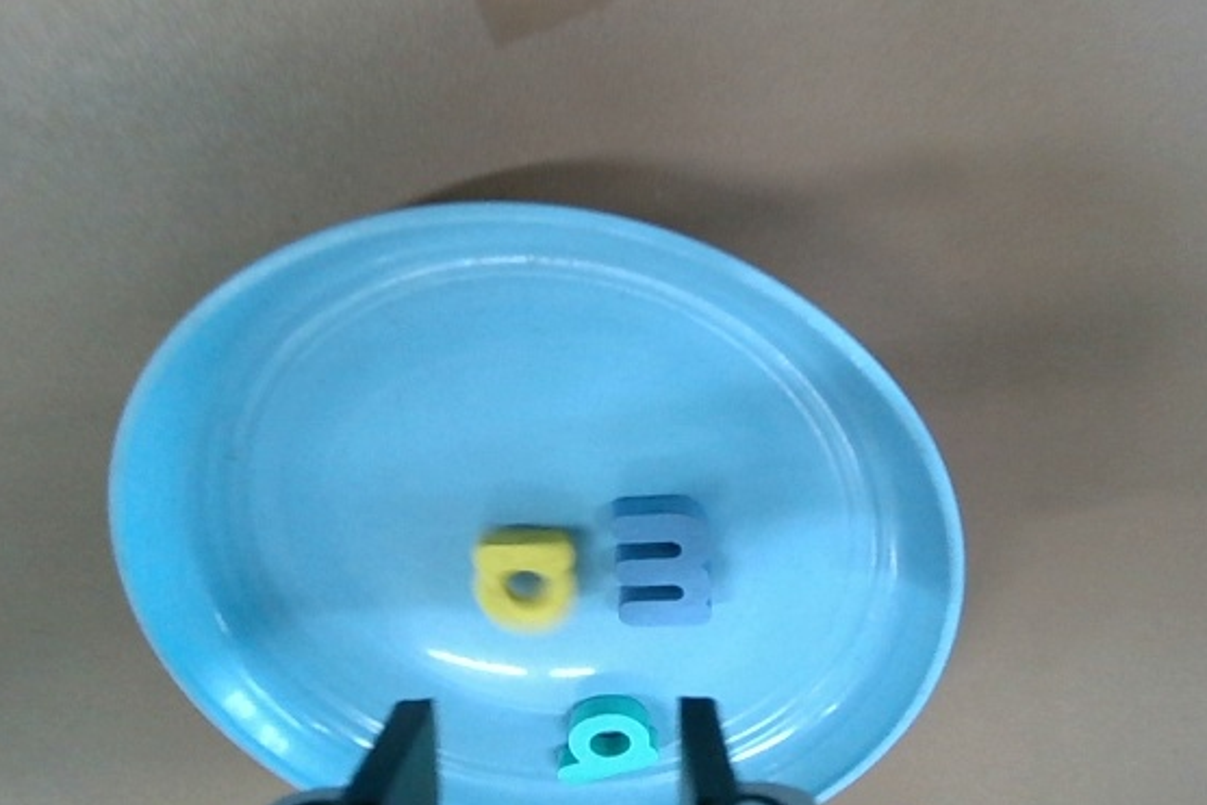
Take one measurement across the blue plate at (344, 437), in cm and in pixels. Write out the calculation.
Physical size ≈ 19.2 cm
Opposite edges: (146, 367), (927, 694)
Size in the image = √((927 - 146)² + (694 - 367)²) = 847 px
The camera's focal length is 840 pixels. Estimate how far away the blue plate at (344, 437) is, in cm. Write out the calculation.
Distance from the camera = focal length · physical size / size in the image = 840 · 19.2 / 847 = 19.0 cm
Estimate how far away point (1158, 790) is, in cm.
25.2
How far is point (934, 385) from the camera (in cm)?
18.9
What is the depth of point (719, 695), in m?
0.235
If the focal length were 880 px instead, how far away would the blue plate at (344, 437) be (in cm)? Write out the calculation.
Distance from the camera = focal length · physical size / size in the image = 880 · 19.2 / 847 = 19.9 cm
